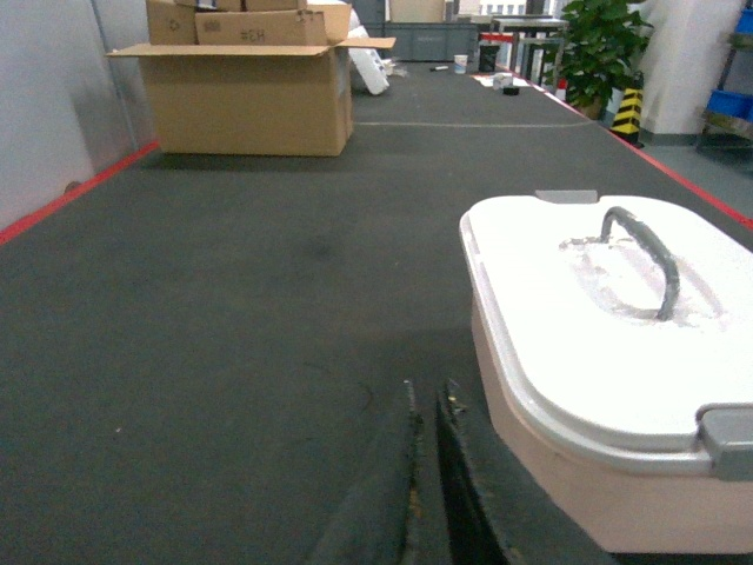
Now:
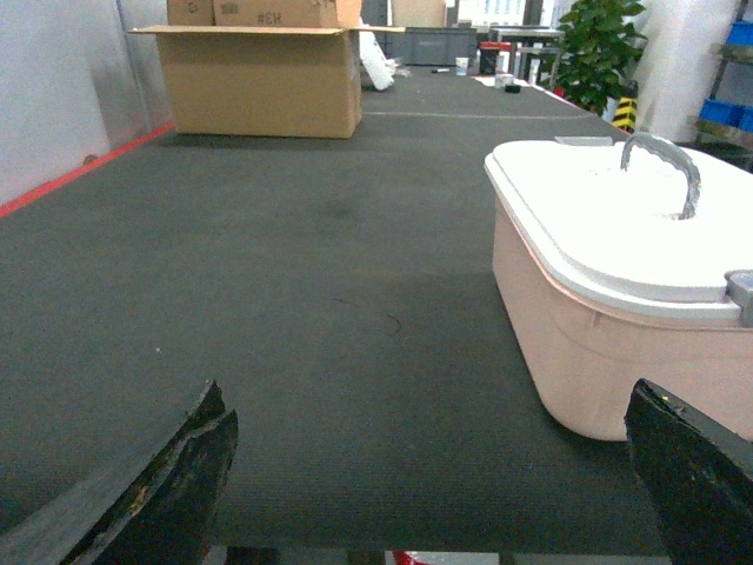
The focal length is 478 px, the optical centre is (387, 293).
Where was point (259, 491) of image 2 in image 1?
out of view
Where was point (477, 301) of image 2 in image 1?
[454, 364]
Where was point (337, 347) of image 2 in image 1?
[303, 425]
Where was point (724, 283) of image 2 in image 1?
[693, 427]
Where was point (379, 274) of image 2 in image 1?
[355, 330]
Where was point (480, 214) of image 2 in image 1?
hidden
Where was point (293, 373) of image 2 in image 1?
[255, 459]
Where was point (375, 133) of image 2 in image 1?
[366, 149]
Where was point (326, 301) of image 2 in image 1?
[297, 366]
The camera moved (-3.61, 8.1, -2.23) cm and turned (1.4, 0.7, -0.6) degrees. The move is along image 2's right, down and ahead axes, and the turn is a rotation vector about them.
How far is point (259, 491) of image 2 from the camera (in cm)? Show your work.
Match in image 1: out of view, so can't triangulate
Depth ≈ 33.9 cm
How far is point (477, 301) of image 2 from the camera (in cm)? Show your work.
Match in image 1: (454, 364)
Lens distortion: small
Corrected for the turn = (454, 364) rotated by (-1.4, -0.7, 0.6) degrees = (447, 377)
Disparity in y = 377 - 301 = 76 px
Pixels from centre = 377 - 293 = 84 px
Depth = (focal length · move down - pixels from centre · move ahead) / disparity = (478 · 8.1 - 84 · (-2.23)) / 76 = (3871.8 - (-187.32)) / 76 = 4059.12 / 76 = 53.4 cm
